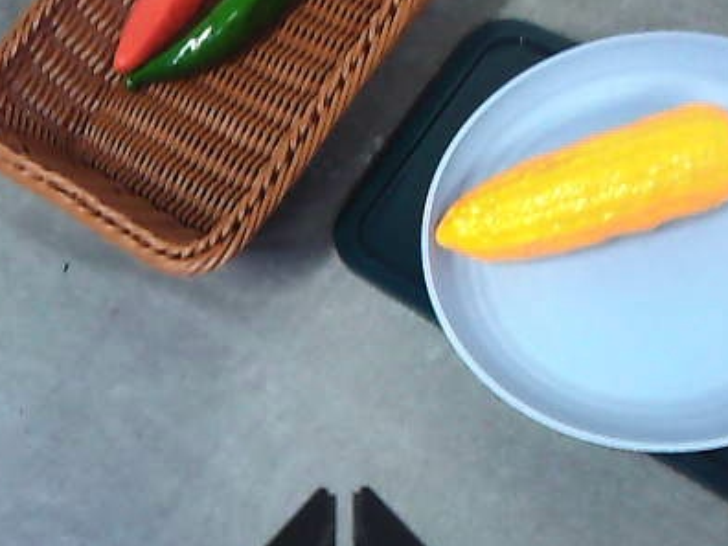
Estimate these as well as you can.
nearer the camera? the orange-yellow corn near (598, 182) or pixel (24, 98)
The orange-yellow corn near (598, 182)
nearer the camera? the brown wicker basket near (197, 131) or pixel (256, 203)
Pixel (256, 203)
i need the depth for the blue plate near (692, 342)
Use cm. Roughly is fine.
About 37 centimeters
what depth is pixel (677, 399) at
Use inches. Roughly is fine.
About 14 inches
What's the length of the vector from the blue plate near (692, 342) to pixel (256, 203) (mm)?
About 203 millimeters
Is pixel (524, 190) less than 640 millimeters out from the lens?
Yep
